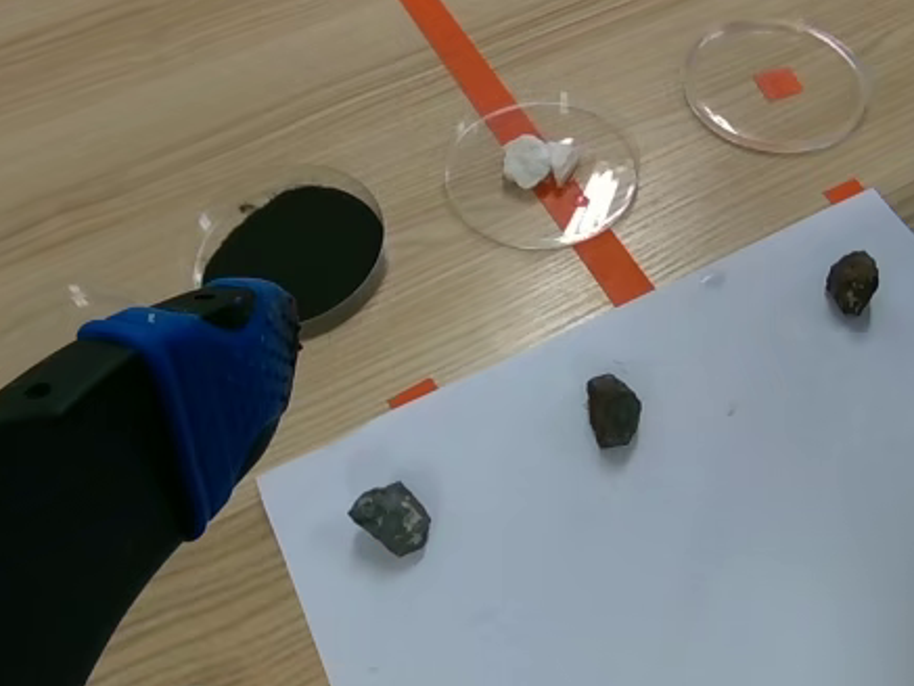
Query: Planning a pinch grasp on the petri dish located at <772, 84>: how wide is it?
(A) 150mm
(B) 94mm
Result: (B) 94mm
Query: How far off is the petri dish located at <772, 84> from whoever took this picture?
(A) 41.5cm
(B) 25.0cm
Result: (A) 41.5cm
